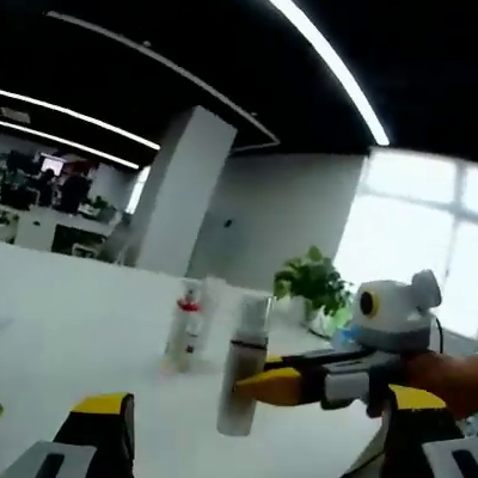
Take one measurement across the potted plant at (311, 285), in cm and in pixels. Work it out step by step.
Physical size ≈ 38.3 cm
Edges: (286, 262), (339, 312)
Size in pixels = √((339 - 286)² + (312 - 262)²) = 73 px
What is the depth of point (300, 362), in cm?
21.5
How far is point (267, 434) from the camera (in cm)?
34.2
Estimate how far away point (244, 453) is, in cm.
28.4
